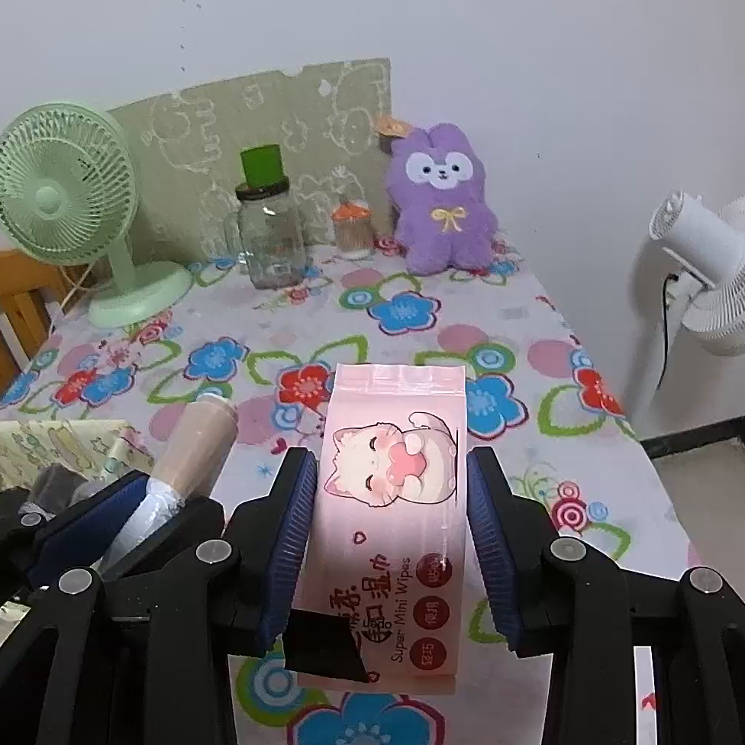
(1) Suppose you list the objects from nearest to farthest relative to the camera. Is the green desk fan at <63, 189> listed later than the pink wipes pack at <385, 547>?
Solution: Yes.
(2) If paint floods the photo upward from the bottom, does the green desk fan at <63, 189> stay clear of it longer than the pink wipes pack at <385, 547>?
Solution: Yes.
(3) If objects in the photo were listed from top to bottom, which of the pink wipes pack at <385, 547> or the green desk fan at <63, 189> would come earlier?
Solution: The green desk fan.
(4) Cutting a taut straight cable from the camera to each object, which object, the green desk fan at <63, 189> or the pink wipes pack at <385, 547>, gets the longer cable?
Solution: The green desk fan.
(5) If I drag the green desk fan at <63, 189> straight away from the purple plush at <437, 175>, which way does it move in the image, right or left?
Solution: Left.
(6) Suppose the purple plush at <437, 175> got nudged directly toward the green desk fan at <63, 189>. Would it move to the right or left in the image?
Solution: Left.
